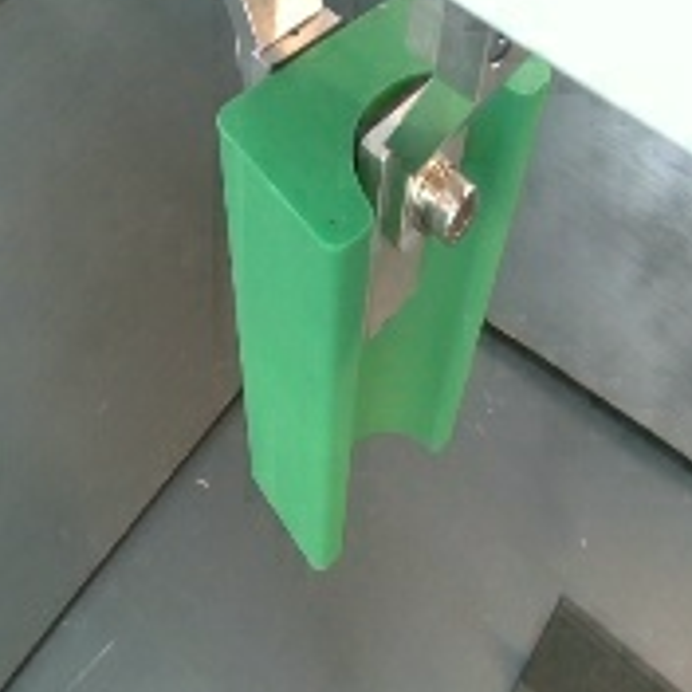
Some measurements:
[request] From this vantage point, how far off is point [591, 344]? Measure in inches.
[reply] 15.6
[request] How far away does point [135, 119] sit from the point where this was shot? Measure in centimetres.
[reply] 34.8
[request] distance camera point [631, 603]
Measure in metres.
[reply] 0.344
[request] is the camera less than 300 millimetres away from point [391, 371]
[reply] yes
